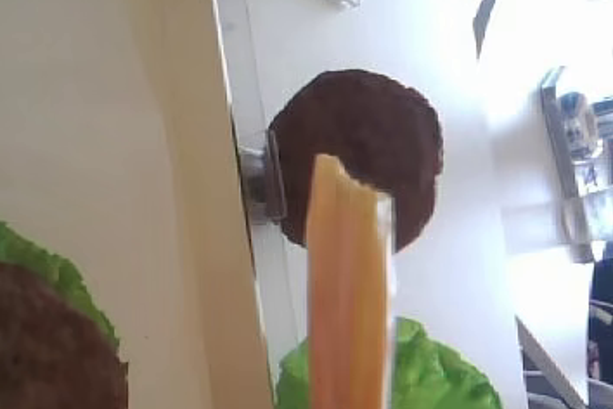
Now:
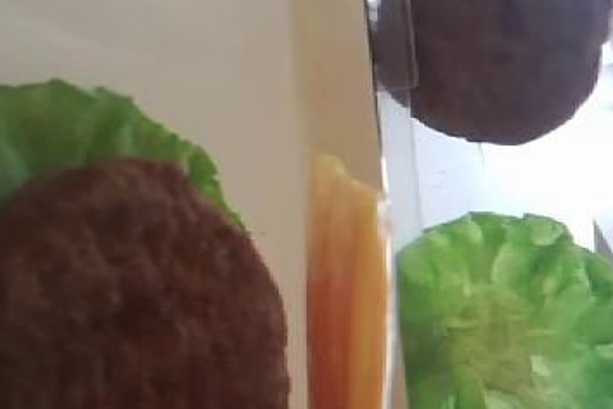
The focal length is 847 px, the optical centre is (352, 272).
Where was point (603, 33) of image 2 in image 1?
[441, 167]
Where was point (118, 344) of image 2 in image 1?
out of view
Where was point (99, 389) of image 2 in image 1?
out of view
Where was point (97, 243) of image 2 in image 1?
out of view
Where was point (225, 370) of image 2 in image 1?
out of view
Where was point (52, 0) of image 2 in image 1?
out of view
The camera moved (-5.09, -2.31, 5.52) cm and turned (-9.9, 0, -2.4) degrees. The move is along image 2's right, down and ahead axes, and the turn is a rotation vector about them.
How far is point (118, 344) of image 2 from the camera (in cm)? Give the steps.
Match in image 1: out of view, so can't triangulate
Depth by eye ≈ 15.4 cm
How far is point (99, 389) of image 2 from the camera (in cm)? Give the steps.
Match in image 1: out of view, so can't triangulate
Depth by eye ≈ 15.0 cm
